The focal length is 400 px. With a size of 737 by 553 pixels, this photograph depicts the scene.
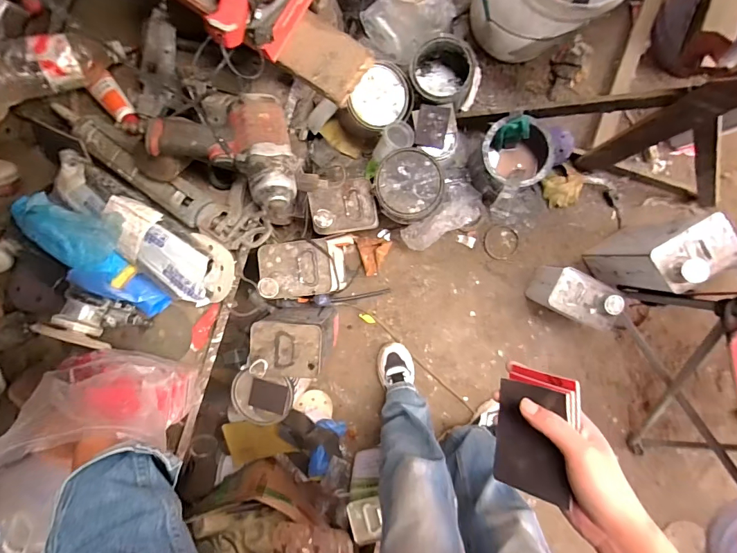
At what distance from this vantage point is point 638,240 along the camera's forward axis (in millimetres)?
1115

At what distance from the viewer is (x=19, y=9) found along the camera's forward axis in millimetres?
667

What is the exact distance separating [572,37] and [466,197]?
542 millimetres

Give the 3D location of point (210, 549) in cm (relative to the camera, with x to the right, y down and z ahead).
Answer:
(-41.1, 71.1, 104.7)

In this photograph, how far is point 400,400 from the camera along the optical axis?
3.476 feet

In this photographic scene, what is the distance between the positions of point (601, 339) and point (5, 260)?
54.74 inches

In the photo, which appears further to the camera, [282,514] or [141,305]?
[282,514]

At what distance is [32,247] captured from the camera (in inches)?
26.41

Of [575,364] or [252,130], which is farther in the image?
[575,364]

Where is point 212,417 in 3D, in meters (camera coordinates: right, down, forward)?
(-0.462, 0.417, 1.187)

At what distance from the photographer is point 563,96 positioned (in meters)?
1.098

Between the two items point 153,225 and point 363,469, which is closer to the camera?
point 153,225

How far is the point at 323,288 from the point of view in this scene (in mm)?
905

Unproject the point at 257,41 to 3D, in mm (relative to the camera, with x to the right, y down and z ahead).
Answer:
(-150, -316, 540)

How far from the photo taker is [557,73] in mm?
1105

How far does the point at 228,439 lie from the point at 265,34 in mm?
1048

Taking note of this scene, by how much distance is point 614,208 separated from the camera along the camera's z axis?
1.124 metres

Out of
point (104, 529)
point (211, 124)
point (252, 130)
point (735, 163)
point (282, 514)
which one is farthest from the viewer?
point (735, 163)

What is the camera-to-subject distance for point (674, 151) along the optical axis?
1116mm

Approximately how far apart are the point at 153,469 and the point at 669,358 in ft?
4.335

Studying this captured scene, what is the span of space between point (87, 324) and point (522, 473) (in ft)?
2.231

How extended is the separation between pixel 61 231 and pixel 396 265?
30.61 inches

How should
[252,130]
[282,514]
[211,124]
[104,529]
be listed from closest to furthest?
[104,529], [252,130], [211,124], [282,514]
